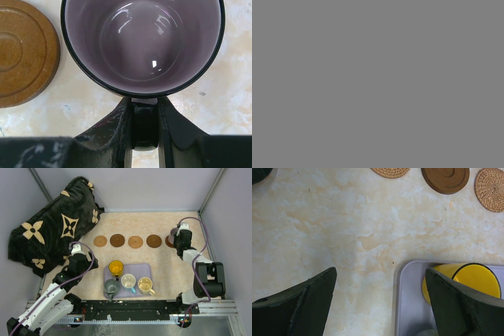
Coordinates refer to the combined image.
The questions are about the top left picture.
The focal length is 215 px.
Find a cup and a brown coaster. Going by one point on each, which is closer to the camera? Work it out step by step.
Cup: pixel (142, 17), depth ≈ 15.3 cm
Brown coaster: pixel (10, 52), depth ≈ 21.0 cm
Depths: 15.3 < 21.0
Closer to the camera: cup
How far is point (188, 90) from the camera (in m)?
0.22
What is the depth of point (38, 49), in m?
0.21
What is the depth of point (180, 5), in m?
0.14
